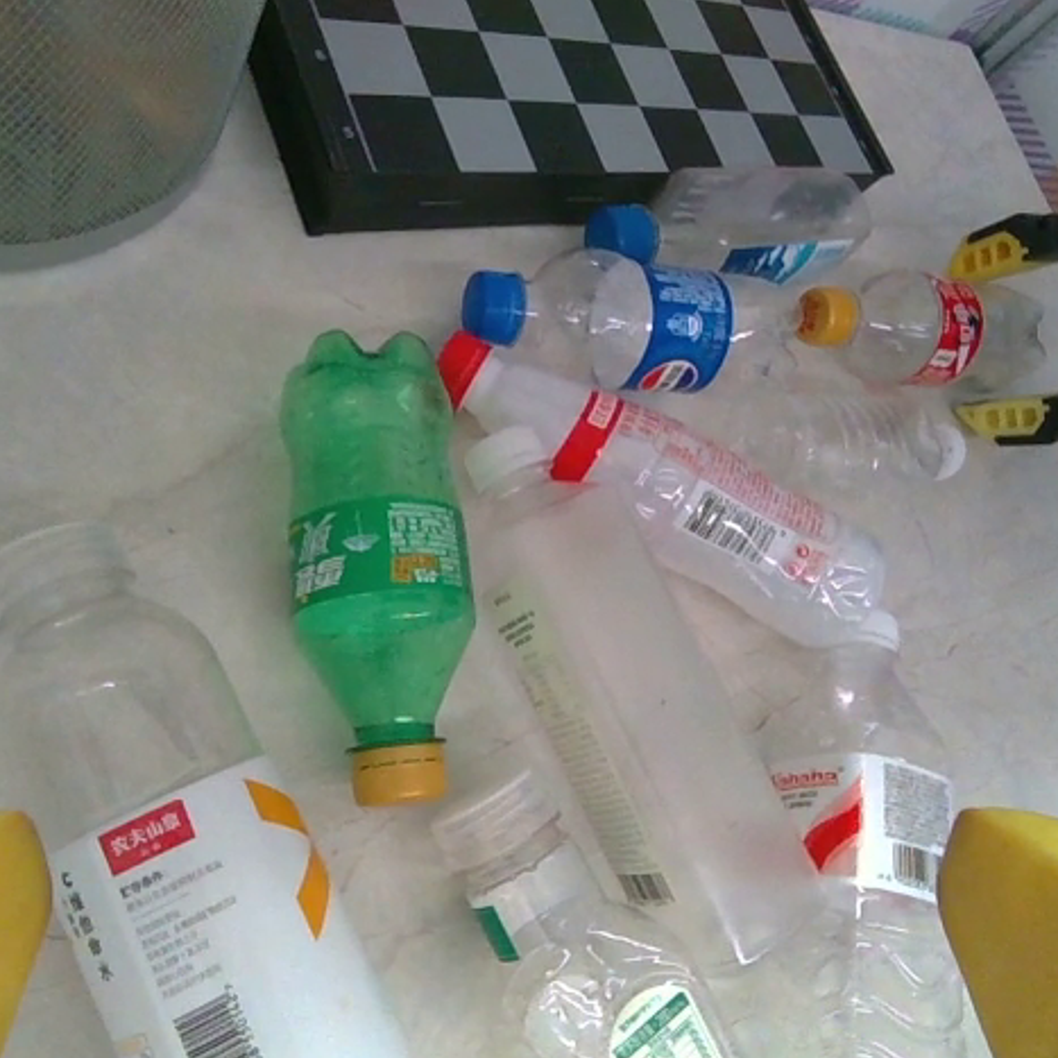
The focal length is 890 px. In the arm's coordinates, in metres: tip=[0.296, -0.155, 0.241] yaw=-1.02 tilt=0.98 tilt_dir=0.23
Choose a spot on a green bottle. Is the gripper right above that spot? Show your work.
Green bottle: pixel (379, 553)
Going straight down, the gripper lands at: (226, 913)
Error right in the image ~ 0.036 m
Error up in the image ~ 0.104 m
Image right, in the arm's axes = (cos(yaw), sin(yaw)) = (cos(-1.02), sin(-1.02)) = (0.523, -0.852)
Image up, in the arm's axes = (-sin(yaw), cos(yaw)) = (0.852, 0.523)
Move = error right * image right + error up * image up = 0.036 * (0.523, -0.852) + 0.104 * (0.852, 0.523) = (0.107, 0.024) m
Target = tip + move = (0.296, -0.155) + (0.107, 0.024) = (0.403, -0.131) m
Length of the move = sqrt(0.107**2 + 0.024**2) = 0.110 m
Lined up (within 0.02 m)? 0.110 >= 0.02, so no
